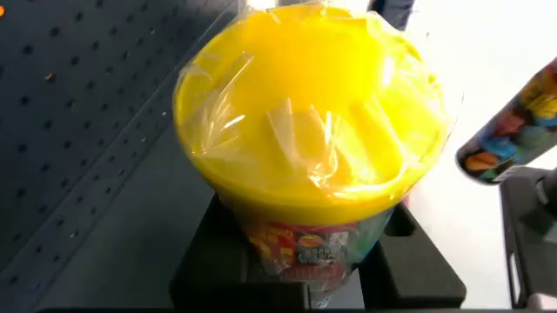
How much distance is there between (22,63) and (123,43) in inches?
3.99

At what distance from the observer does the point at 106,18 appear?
26.4 centimetres

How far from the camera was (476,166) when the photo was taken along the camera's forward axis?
35.3 cm

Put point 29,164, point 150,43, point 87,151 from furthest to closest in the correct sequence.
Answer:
point 150,43, point 87,151, point 29,164

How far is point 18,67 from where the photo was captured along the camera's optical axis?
0.201 m

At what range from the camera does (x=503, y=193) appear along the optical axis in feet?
1.519

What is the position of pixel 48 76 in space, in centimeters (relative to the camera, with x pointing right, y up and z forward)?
(-17.9, 6.7, 22.2)

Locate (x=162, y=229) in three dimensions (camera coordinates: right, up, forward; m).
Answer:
(-0.115, -0.069, 0.284)

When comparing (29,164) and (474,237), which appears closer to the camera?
(29,164)

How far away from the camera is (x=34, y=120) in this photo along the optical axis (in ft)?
0.713

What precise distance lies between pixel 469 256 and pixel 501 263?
1.85 inches

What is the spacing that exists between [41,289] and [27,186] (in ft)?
0.316

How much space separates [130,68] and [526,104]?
41.2 centimetres

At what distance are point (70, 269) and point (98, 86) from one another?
0.173 meters

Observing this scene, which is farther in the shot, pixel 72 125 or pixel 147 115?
pixel 147 115

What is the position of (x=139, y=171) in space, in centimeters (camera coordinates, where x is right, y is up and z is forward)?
(-15.8, -1.2, 32.7)

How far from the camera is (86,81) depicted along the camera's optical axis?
0.255 meters

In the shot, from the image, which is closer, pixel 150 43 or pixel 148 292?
pixel 148 292

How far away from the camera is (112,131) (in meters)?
0.293

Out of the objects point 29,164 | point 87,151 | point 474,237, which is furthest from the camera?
point 474,237

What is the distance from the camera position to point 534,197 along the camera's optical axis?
0.427 m

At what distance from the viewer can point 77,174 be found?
262mm

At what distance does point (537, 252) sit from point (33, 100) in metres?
0.592
